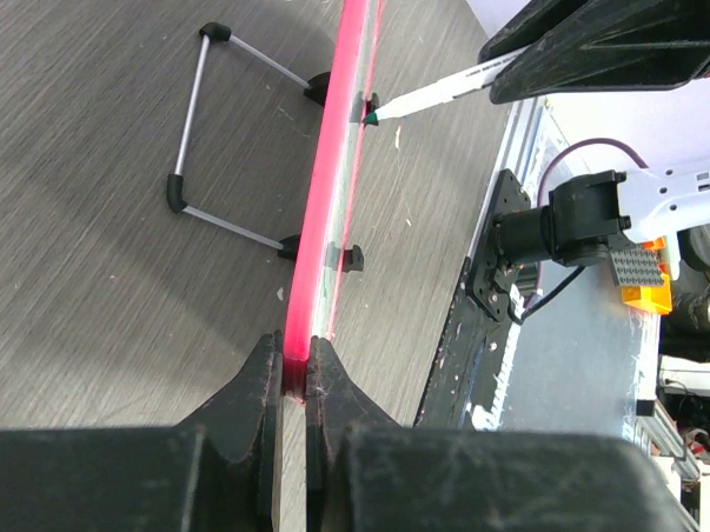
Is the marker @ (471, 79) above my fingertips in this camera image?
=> yes
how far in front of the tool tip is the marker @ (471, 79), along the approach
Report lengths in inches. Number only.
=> 4.8
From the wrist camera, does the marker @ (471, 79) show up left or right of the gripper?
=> right
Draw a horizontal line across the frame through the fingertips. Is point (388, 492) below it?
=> yes
